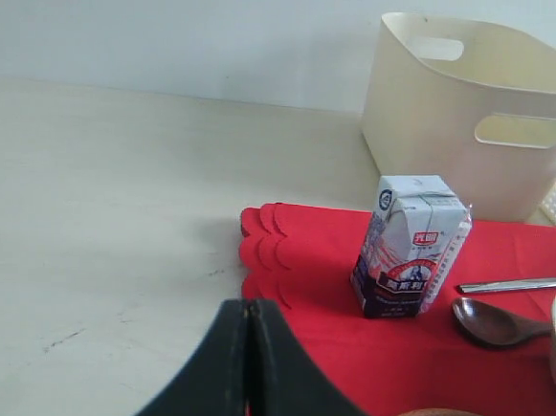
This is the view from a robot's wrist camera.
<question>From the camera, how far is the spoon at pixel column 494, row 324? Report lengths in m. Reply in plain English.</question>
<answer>The camera is separated from the spoon at pixel column 494, row 324 by 0.352 m.</answer>
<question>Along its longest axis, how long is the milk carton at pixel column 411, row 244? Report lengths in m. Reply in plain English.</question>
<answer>The maximum extent of the milk carton at pixel column 411, row 244 is roughly 0.107 m.</answer>
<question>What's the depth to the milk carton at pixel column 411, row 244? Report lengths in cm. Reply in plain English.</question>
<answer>The milk carton at pixel column 411, row 244 has a depth from the camera of 30.3 cm.</answer>
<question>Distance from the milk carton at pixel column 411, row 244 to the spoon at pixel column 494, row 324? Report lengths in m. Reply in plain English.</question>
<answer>Measured point to point, the spoon at pixel column 494, row 324 and the milk carton at pixel column 411, row 244 are 0.111 m apart.</answer>
